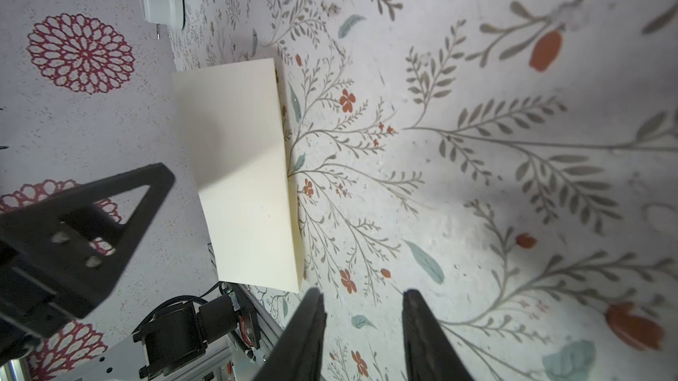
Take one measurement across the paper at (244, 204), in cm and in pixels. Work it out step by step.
Real size ≈ 21.3 cm
Opposite edges: (222, 65), (257, 285)
Size in the image = √((257 - 222)² + (285 - 65)²) = 223 px
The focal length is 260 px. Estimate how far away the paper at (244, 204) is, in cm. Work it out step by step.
Distance from the camera = focal length × real size / size in the image = 260 × 21.3 / 223 = 24.8 cm
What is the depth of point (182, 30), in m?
0.502
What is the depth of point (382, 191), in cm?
14.9
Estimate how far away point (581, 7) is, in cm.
7.3
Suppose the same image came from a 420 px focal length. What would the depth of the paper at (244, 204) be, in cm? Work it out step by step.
Distance from the camera = focal length × real size / size in the image = 420 × 21.3 / 223 = 40.1 cm
